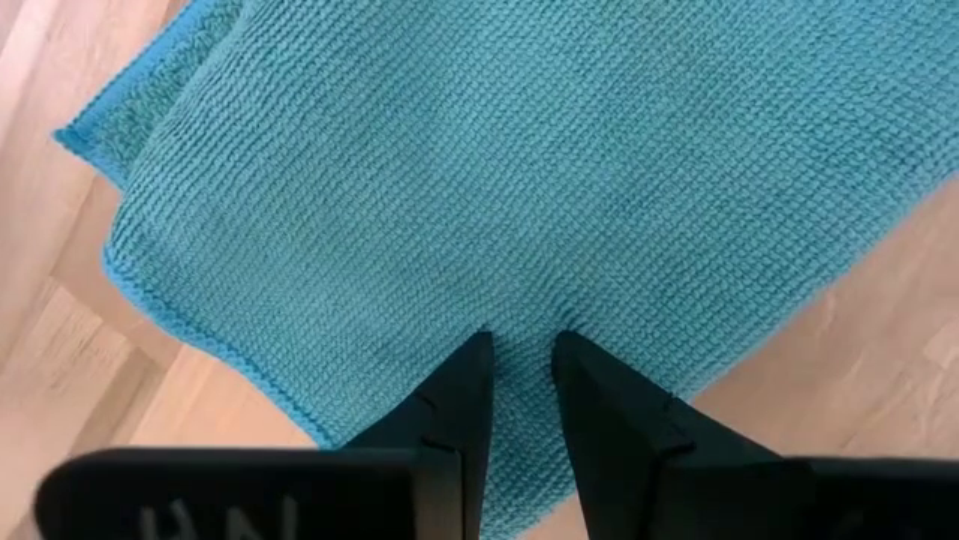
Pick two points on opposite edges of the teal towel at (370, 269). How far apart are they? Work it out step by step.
Real span ≈ 16.5 cm
Endpoints: (108, 269), (845, 269)
Span in pixels = 845 - 108 = 737 px
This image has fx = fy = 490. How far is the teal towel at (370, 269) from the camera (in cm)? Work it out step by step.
Depth = focal length × real span / span in pixels = 490 × 16.5 / 737 = 11.0 cm
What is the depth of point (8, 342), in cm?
14.1
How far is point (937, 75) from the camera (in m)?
0.088
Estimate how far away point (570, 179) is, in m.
0.103
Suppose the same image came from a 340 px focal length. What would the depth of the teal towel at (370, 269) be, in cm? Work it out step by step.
Depth = focal length × real span / span in pixels = 340 × 16.5 / 737 = 7.6 cm
